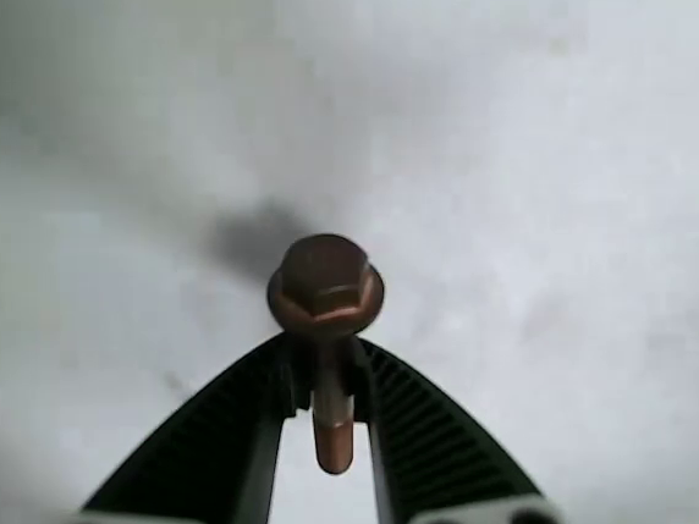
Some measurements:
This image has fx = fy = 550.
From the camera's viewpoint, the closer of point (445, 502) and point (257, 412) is point (445, 502).
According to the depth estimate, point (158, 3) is 10.6 cm from the camera.
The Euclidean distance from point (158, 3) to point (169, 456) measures 8.3 cm.
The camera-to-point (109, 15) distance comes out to 10.8 cm.
